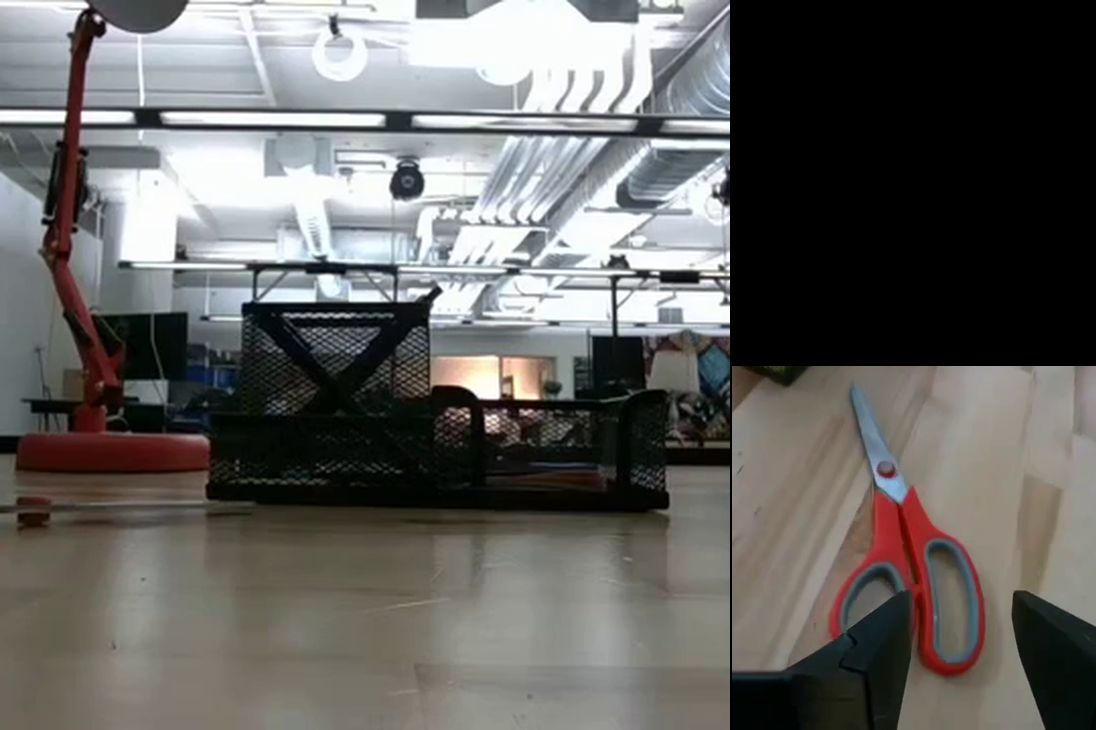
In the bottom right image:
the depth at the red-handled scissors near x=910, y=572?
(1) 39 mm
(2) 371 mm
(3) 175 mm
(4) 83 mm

3

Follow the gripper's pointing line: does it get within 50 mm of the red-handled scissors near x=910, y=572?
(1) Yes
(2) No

1

